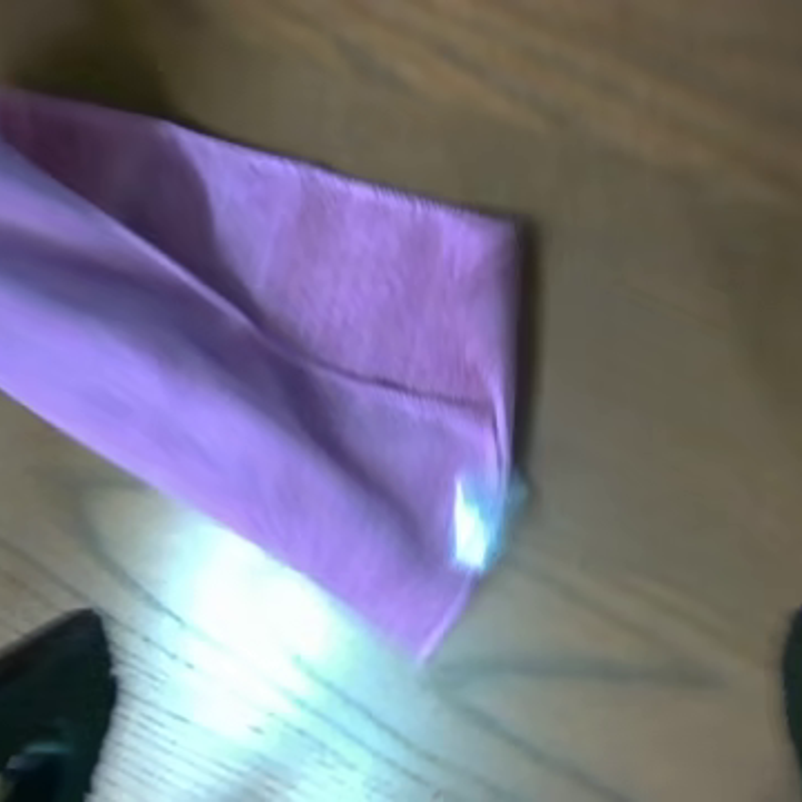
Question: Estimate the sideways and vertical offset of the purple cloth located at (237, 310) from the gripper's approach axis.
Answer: Left by 8.7 cm, then down by 2.4 cm

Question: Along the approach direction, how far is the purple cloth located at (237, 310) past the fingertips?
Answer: 22.6 cm

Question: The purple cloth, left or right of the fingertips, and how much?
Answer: Left by 8.7 cm

